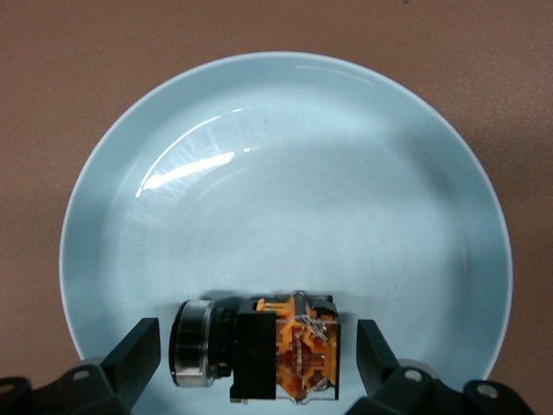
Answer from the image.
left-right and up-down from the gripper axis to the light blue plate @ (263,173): right 0.00 m, up 0.08 m
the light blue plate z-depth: 0.15 m
